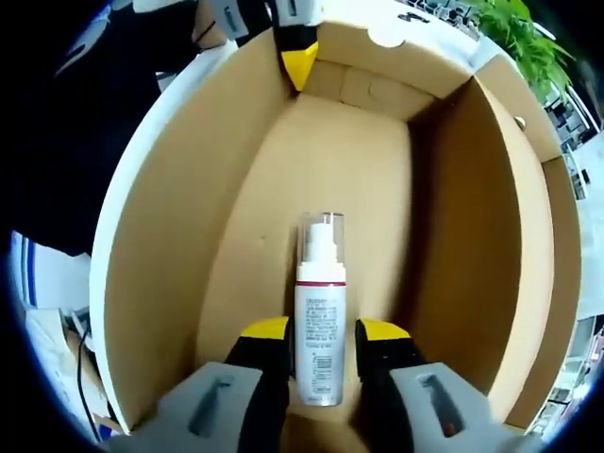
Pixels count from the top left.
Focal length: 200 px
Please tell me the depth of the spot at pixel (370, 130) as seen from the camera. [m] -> Approximately 0.170 meters.
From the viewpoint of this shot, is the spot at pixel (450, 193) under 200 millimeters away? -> Yes.
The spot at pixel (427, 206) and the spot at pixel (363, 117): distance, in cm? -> About 10.6 centimeters, straight-line.
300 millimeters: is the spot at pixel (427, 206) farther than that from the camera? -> No.
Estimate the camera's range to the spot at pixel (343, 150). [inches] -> Roughly 6.4 inches from the viewpoint.
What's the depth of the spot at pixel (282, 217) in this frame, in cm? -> The camera is 14.7 centimeters from the spot at pixel (282, 217).
